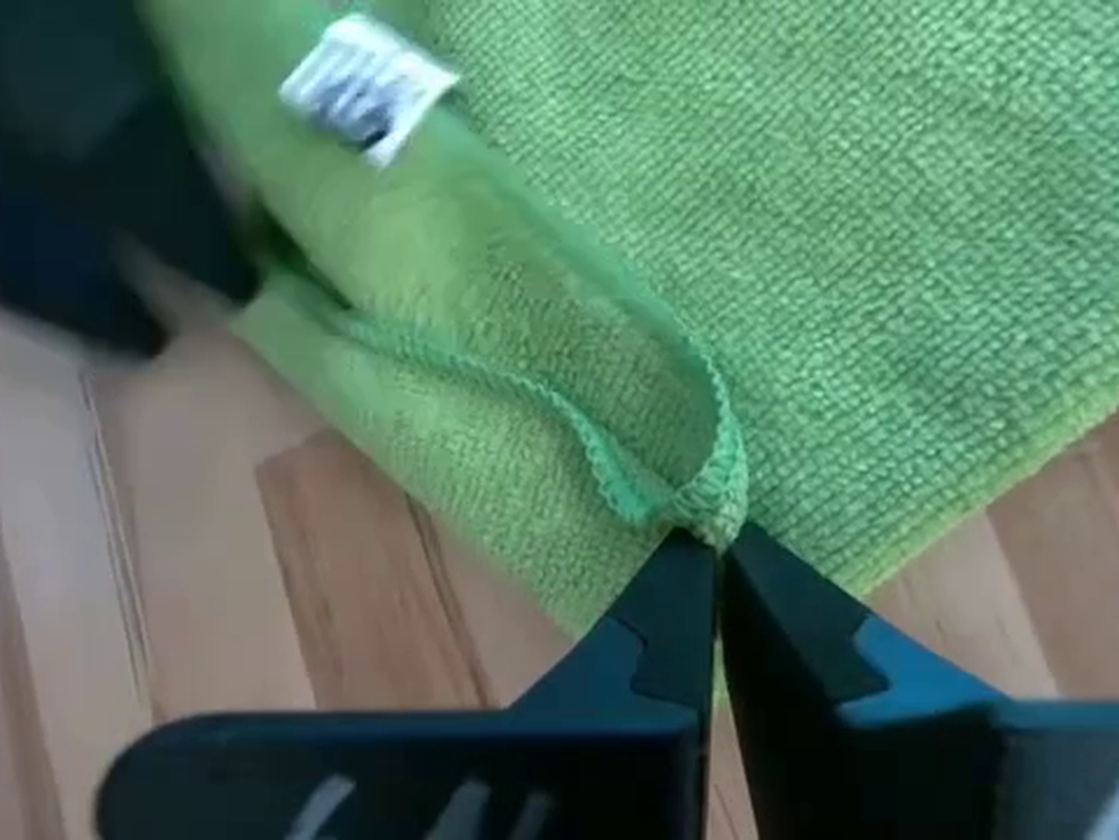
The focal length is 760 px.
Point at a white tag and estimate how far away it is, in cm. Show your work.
Position in the image: (364, 85)
Edge pixels: (313, 49), (418, 123)
Span in the image = sqrt((418 - 313)^2 + (123 - 49)^2) = 128 px
Actual span ≈ 2.4 cm
Depth = focal length * actual span / span in the image = 760 * 2.4 / 128 = 14.2 cm
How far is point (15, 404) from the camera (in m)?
0.193
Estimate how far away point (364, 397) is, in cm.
14.1
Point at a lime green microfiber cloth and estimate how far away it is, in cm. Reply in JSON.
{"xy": [779, 255], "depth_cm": 11.9}
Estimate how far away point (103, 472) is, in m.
0.179
